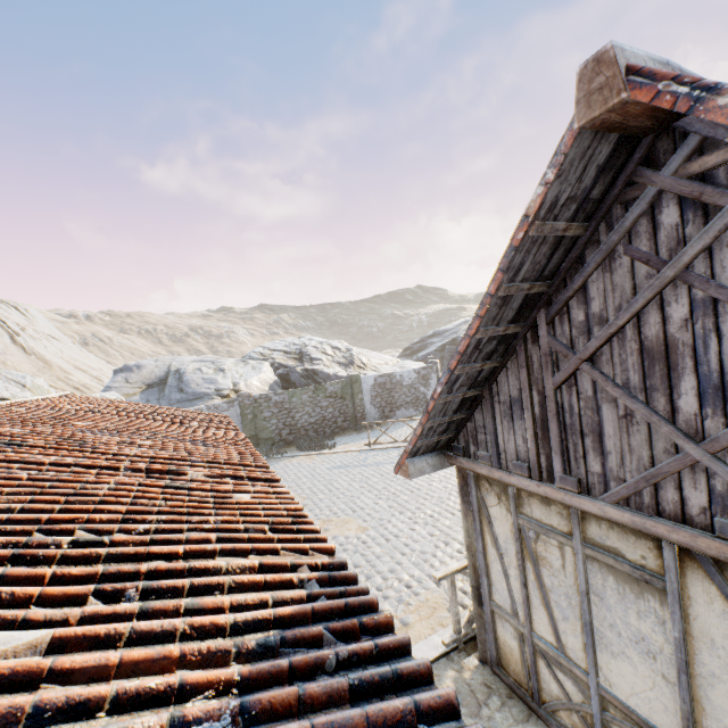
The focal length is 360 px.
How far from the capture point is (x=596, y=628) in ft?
11.6

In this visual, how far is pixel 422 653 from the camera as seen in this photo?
5.39 m

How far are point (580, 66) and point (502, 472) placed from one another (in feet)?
11.3

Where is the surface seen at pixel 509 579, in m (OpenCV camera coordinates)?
(1.80, 2.67, 4.51)

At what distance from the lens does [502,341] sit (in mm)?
3512

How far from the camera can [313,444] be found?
18359mm

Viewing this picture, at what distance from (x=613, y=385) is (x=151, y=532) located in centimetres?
363

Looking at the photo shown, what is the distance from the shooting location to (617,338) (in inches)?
108

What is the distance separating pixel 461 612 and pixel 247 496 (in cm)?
466

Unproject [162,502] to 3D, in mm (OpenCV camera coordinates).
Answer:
(-1782, 1220, 3213)

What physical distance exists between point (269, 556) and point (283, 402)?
17.6m

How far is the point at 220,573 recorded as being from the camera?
7.70ft

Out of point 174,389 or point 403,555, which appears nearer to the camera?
point 403,555

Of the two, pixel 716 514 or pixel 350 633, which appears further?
pixel 716 514

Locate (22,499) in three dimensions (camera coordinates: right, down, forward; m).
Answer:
(-2.62, 1.04, 2.79)

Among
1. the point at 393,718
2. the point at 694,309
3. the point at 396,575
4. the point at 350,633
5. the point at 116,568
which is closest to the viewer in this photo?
the point at 393,718

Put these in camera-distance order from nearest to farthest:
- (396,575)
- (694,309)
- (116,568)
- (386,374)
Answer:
(116,568)
(694,309)
(396,575)
(386,374)

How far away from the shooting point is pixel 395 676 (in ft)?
5.38

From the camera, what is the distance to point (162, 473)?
4188 millimetres

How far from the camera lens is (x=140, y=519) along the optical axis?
111 inches

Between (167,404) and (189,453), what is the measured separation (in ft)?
51.4

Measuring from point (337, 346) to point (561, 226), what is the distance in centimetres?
3004
